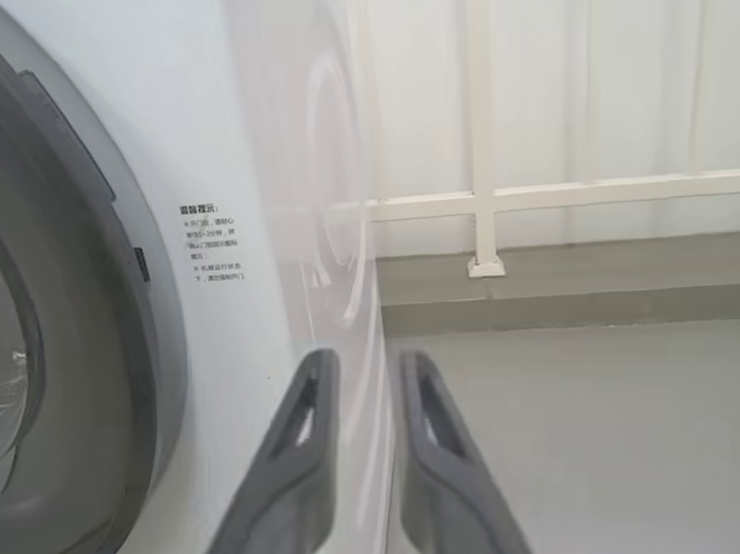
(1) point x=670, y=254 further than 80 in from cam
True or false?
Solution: False
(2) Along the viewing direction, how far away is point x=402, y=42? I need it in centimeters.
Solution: 120.8 cm
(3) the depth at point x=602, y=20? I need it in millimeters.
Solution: 1169 mm
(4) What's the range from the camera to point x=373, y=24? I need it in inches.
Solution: 47.4 in
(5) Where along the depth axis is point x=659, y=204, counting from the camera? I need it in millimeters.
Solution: 1346 mm
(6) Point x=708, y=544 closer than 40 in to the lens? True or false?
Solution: True
